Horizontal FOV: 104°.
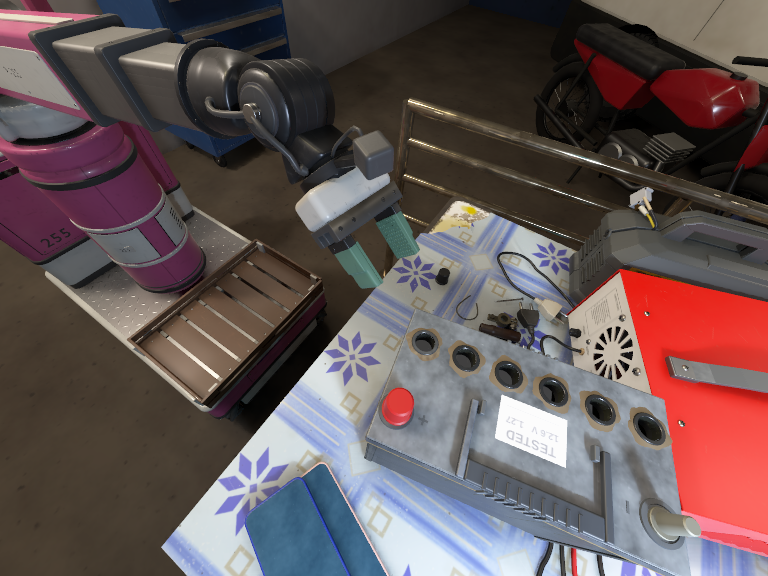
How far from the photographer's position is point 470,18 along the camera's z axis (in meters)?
3.917

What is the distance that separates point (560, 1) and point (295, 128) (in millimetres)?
5439

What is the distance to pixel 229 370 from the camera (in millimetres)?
902

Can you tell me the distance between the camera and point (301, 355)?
1217 mm

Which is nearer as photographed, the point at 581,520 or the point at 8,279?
the point at 581,520

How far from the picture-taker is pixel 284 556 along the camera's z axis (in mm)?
328

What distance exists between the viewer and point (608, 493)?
8.68 inches

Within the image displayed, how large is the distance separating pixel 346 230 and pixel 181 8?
1.664 metres

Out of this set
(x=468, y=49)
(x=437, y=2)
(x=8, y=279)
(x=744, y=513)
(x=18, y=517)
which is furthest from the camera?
(x=437, y=2)

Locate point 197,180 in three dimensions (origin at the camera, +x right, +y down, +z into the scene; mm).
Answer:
(-1098, -633, 1768)

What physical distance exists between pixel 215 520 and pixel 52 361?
4.304 ft

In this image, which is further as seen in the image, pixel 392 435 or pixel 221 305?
pixel 221 305

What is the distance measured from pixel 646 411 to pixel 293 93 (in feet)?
1.347

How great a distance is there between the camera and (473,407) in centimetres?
24.8

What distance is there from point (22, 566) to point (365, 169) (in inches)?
56.43

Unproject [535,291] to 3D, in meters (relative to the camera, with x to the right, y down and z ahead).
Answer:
(0.292, 0.007, 0.579)

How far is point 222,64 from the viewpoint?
0.277m

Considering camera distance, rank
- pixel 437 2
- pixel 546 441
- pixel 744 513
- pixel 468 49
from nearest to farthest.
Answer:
pixel 546 441
pixel 744 513
pixel 468 49
pixel 437 2

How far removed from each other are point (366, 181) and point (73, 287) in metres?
1.272

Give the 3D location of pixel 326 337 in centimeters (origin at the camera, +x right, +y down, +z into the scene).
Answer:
(-24.3, 20.9, 126.9)

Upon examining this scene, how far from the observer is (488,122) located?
766 mm

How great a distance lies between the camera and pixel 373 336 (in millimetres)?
502

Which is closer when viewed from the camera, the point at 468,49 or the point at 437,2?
the point at 468,49
